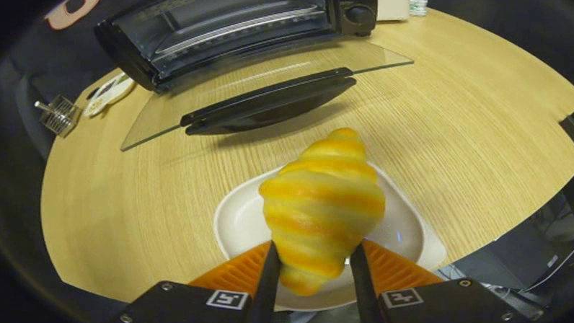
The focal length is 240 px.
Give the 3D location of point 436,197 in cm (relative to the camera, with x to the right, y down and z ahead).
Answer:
(12.5, 3.5, 16.9)

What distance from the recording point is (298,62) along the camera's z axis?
266 millimetres

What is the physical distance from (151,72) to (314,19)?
247 mm

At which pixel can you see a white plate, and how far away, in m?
[411,226], 0.155 m

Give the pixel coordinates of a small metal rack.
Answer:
(59,114)

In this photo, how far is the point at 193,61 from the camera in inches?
11.88

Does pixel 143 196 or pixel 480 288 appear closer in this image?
pixel 480 288

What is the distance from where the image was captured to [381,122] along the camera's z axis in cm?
21.0

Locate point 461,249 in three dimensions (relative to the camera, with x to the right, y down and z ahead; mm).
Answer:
(143, 86, 144)

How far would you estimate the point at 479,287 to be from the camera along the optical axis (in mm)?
56

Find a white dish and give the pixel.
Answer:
(107, 94)

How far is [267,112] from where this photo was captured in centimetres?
17.4

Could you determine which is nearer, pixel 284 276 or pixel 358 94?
pixel 284 276

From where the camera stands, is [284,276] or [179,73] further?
[179,73]

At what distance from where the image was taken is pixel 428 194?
0.172 m

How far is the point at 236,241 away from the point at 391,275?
4.93 inches

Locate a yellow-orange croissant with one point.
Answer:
(321,208)

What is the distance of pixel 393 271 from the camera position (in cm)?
9.4

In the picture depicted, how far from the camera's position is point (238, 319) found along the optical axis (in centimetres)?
6.2

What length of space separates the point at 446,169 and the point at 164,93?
37.1 cm

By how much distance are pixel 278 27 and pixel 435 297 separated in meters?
0.360

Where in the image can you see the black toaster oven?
(231,17)
